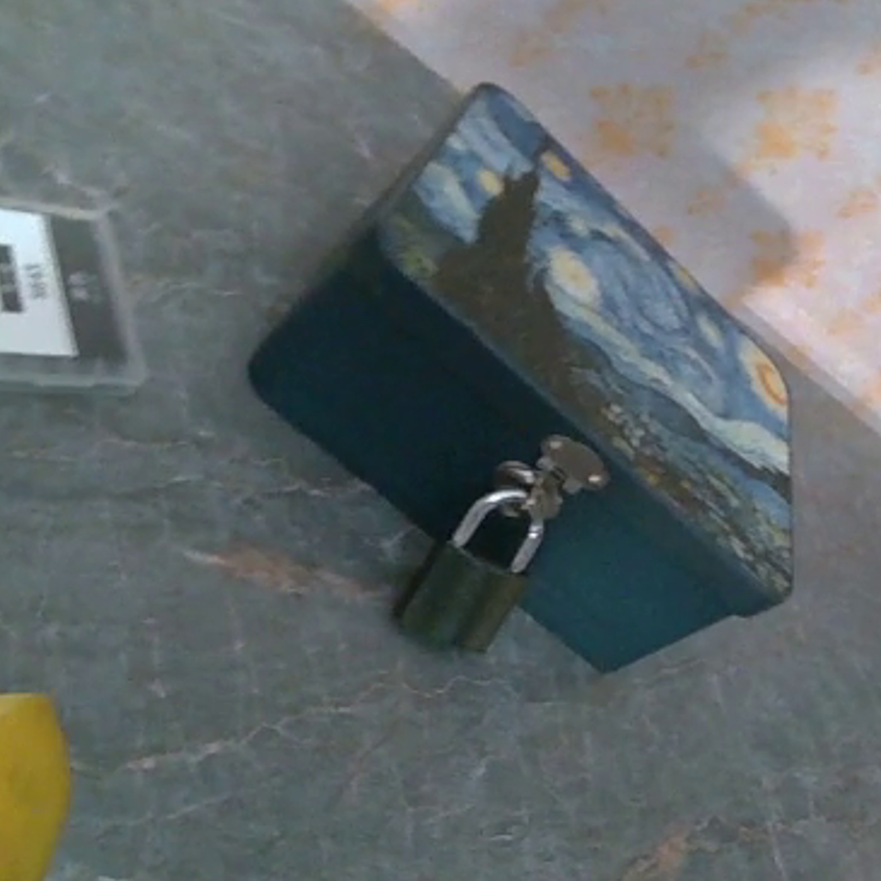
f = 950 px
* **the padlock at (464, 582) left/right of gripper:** left
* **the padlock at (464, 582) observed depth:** 27.7 centimeters
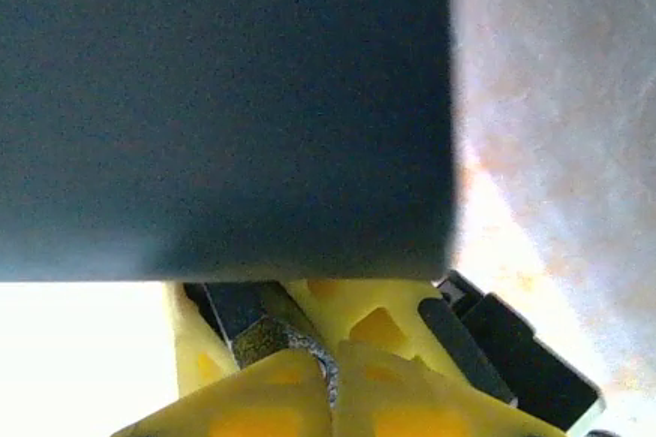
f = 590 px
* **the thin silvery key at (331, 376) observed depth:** 8.2 centimeters
